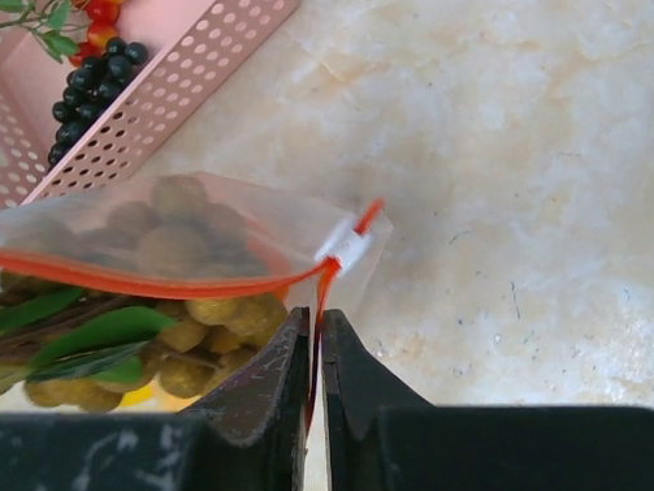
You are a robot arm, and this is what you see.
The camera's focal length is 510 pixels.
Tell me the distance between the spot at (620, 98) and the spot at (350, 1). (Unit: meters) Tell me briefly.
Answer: Around 0.199 m, point to point.
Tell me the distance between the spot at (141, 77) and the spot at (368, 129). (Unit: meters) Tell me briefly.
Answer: Around 0.161 m, point to point.
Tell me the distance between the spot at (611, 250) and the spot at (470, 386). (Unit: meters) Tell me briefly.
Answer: Around 0.126 m, point to point.
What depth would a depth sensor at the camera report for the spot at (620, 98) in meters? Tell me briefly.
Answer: 0.315 m, roughly.
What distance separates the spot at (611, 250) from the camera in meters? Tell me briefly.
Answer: Roughly 0.316 m.
